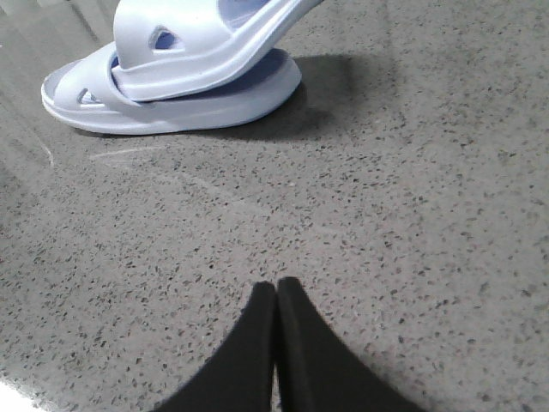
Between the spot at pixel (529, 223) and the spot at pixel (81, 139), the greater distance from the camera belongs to the spot at pixel (81, 139).
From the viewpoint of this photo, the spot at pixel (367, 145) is 237 millimeters away.
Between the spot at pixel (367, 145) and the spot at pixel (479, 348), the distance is 124 millimeters.
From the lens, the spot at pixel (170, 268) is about 221 millimeters away.
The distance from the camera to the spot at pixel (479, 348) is 144 millimeters.
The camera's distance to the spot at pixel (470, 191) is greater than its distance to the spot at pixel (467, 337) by 43 millimeters.
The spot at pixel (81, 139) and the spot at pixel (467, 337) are 340 millimeters apart.
